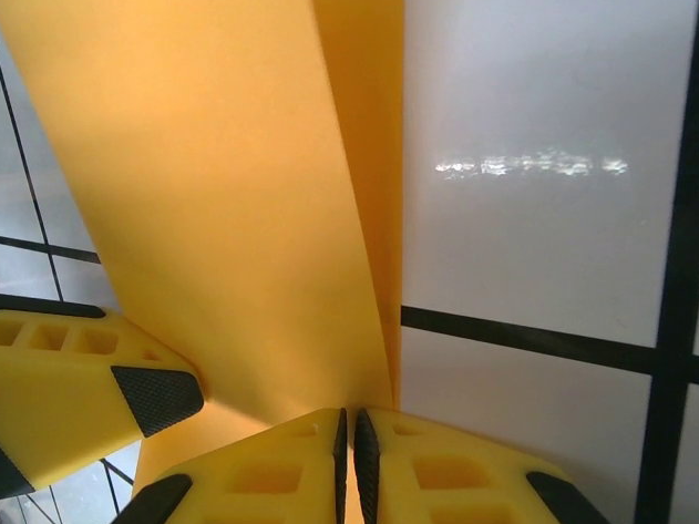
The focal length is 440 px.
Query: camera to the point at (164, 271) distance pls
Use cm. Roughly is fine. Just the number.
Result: 11
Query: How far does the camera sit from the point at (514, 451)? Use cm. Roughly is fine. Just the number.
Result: 7
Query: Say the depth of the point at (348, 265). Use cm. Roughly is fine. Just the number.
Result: 8
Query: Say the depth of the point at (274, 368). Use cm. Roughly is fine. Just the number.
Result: 10
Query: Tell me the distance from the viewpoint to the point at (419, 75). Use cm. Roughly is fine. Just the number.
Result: 7
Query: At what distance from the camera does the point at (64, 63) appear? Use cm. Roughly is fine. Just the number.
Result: 9
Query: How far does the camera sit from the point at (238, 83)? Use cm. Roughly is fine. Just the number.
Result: 7
